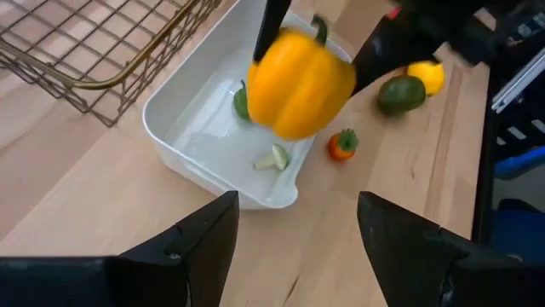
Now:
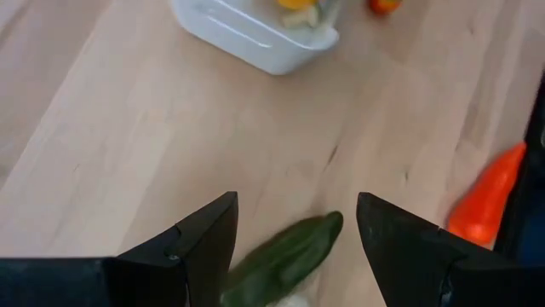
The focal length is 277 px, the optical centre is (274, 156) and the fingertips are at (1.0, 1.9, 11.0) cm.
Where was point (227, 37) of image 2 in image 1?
[203, 181]
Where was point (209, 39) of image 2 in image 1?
[187, 177]
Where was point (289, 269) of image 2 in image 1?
out of view
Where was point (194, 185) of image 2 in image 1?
out of view
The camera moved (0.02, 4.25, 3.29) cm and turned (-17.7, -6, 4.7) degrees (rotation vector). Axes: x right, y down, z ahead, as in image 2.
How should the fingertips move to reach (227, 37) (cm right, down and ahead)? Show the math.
In image 1: (203, 181)
Lens distortion: small
Without the rotation = (203, 181) rotated by (17.7, 6, -4.7) degrees = (231, 99)
Shift in y = 99 - 37 = 62 px
Pixels from centre = 99 - 156 = -57 px
Depth = (focal length × move down - pixels from centre × move ahead) / shift = (277 × 4.25 - (-57) × 3.29) / 62 = (1177.25 - (-187.53)) / 62 = 1364.78 / 62 = 22.0 cm
Right of the camera = (x - centre x) × depth / focal length = (227 - 274) × 22.0 / 277 = -3.7 cm
Down from the camera = (y - centre y) × depth / focal length = (37 - 156) × 22.0 / 277 = -9.5 cm
From the fingertips = (right, down, depth) - fingertips = (-3.7, -9.5, 22.0) - (1.0, 1.9, 11.0) = (-4.7, -11.4, 11.0) cm
Between the fingers? no
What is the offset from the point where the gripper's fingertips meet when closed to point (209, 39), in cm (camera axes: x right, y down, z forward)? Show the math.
In image 1: (187, 177)
Lens distortion: small
Without the rotation = (187, 177) rotated by (17.7, 6, -4.7) degrees = (215, 97)
Shift in y = 97 - 39 = 58 px
Pixels from centre = 97 - 156 = -59 px
Depth = (focal length × move down - pixels from centre × move ahead) / shift = (277 × 4.25 - (-59) × 3.29) / 58 = (1177.25 - (-194.11)) / 58 = 1371.36 / 58 = 23.6 cm
Right of the camera ≈ -5.7 cm
Down from the camera ≈ -10.0 cm
From the fingertips = (right, down, depth) - fingertips = (-5.7, -10.0, 23.6) - (1.0, 1.9, 11.0) = (-6.7, -11.9, 12.6) cm
Between the fingers? no
